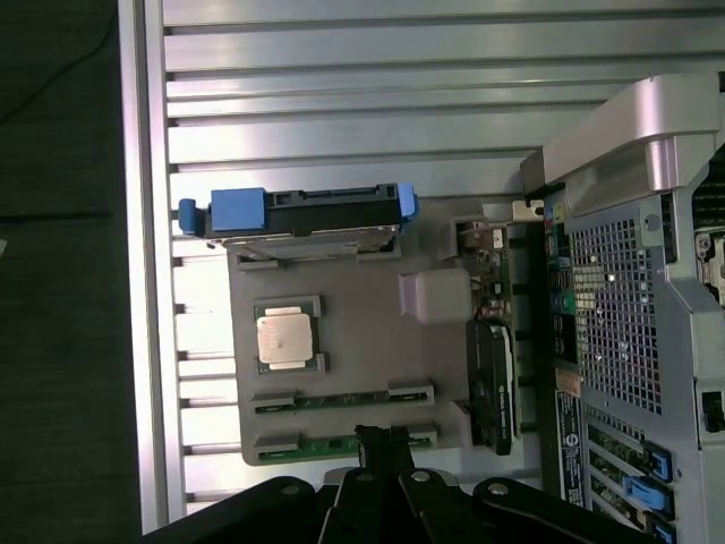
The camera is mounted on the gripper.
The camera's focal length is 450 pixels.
From where this photo was taken, how far away is the spot at pixel (x=35, y=475), in cm? A rough figure will do. Write numbers in words.
Answer:
One hundred eighteen centimetres
Is the separation between the table near (x=339, y=115) and the camera under 80 centimetres?
Answer:
Yep
Need to know the nearer one: the dark card near (x=494, y=385) or the ram near (x=300, y=447).
Answer:
The dark card
So how far is the ram near (x=300, y=447) from the dark card near (x=494, y=385), in cm? A rough figure will do. Write numbers in words.
Answer:
Sixteen centimetres
Distance from camera to the case near (x=616, y=306): does it exceed 20 centimetres?
Answer:
Yep
Give an estimate of the distance between the processor near (x=282, y=338) and the table near (x=339, y=115). (Unit: cm) A rough figure will do. Write numbers in words.
Answer:
Twenty centimetres
How far away from the viewer does the hard drive near (x=300, y=214) sit, in cm? A rough figure will do. Write numbers in words.
Answer:
Twenty-three centimetres
